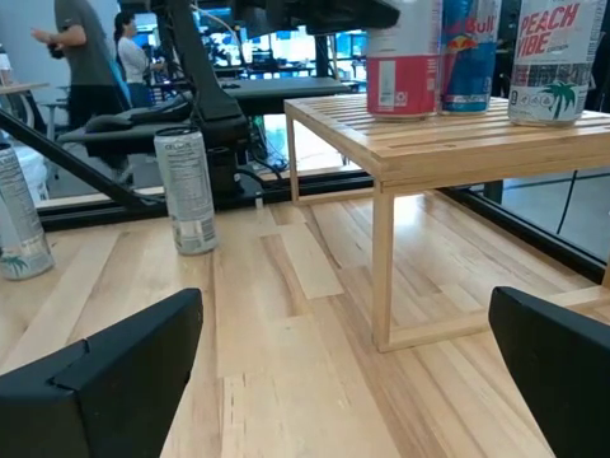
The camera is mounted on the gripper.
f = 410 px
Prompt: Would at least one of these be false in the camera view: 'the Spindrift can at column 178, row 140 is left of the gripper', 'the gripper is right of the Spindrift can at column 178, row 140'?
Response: no

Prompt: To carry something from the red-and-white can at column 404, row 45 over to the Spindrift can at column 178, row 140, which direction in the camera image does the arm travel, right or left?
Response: left

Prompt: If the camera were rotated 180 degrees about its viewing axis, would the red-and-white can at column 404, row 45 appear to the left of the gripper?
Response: yes

